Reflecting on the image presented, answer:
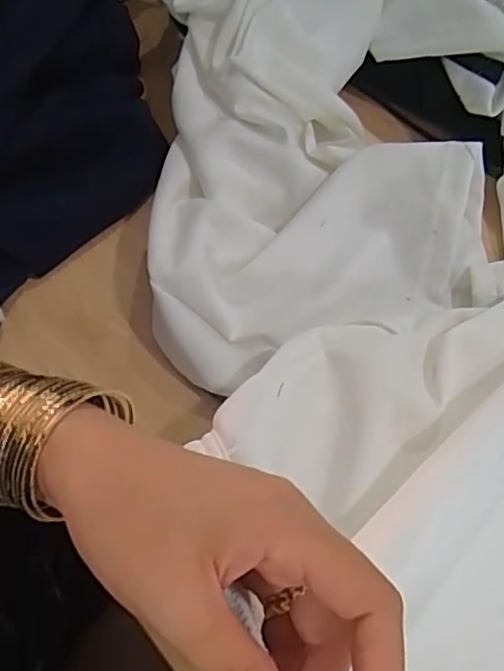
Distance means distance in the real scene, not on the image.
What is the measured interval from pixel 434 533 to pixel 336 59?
361 millimetres

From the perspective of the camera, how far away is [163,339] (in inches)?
15.74

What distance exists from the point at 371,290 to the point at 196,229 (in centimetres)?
13.3

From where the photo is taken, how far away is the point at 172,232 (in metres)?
0.398

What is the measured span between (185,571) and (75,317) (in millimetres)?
270

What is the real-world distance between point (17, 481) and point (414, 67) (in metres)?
0.440

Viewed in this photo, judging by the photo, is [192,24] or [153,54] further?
[153,54]

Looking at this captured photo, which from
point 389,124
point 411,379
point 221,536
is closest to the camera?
point 221,536

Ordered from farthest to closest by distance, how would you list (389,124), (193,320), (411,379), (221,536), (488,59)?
(389,124) > (488,59) > (193,320) > (411,379) > (221,536)

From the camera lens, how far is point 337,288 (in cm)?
41.5

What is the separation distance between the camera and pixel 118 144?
17.98 inches

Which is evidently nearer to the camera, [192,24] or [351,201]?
[351,201]

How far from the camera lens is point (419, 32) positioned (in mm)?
465

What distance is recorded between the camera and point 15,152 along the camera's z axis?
43.0cm

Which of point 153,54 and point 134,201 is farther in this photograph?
point 153,54

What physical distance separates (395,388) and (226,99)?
0.828 feet

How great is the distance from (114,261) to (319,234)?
0.155 metres

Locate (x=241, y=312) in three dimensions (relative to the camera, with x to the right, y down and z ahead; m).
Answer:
(-0.007, -0.017, 0.406)

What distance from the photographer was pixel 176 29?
58.4 cm

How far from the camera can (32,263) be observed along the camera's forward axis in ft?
1.441

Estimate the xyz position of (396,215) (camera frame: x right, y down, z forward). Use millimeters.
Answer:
(105, -88, 418)

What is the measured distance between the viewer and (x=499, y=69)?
440 mm

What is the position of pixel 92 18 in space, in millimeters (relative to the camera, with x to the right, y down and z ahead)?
(-138, -274, 490)
